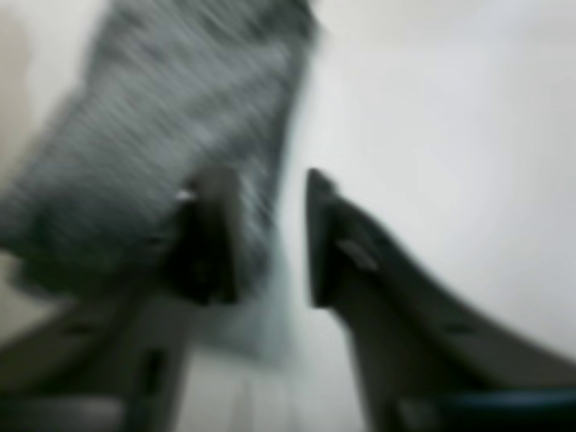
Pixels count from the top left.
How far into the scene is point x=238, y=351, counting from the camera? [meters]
roughly 0.190 meters
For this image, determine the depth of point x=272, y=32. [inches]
roughly 10.2 inches
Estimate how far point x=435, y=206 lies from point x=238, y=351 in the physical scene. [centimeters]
roughly 16.2 centimeters
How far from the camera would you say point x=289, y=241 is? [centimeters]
roughly 21.2 centimeters
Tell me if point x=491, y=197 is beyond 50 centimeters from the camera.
no
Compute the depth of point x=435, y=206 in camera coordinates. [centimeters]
roughly 23.3 centimeters
